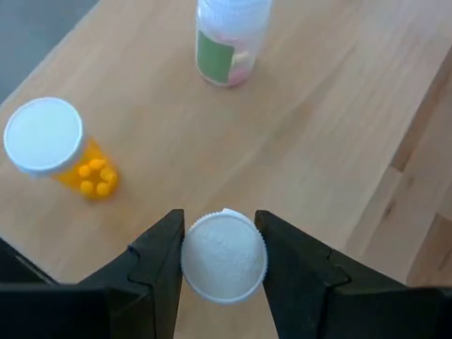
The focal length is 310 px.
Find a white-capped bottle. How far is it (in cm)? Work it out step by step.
Position in the image: (223, 256)
Endpoints: (199, 220), (249, 296)
Size in pixels = √((249 - 199)² + (296 - 220)²) = 91 px
Actual size ≈ 2.6 cm
Depth = focal length · actual size / size in pixels = 310 · 2.6 / 91 = 8.9 cm
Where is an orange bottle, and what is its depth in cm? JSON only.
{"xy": [49, 145], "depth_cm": 9.6}
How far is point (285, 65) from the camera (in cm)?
17.3
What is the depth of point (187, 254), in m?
0.088
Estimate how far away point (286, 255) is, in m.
0.078
